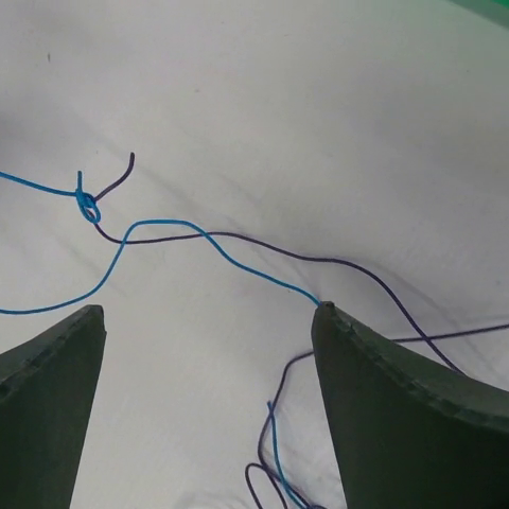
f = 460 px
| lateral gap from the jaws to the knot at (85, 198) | 3.4 inches left. |
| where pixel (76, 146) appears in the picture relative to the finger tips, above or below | Above. |
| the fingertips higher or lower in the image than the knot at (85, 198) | Lower. |
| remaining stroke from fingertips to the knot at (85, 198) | 5.8 inches. |
